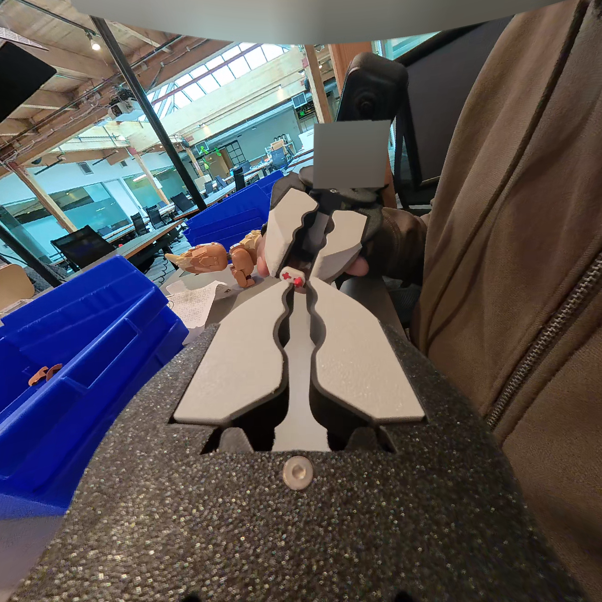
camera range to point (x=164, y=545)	1.6in
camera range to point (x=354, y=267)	7.9in
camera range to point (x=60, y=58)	153.0in
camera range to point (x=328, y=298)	4.3in
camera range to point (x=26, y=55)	19.8in
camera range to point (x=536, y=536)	1.8in
